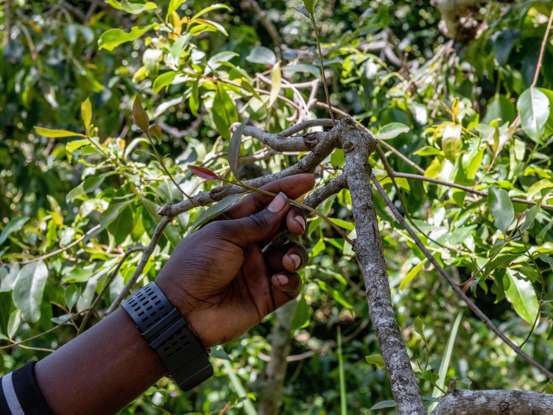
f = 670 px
Looking through the camera, the black wristwatch is about 42.0cm away.
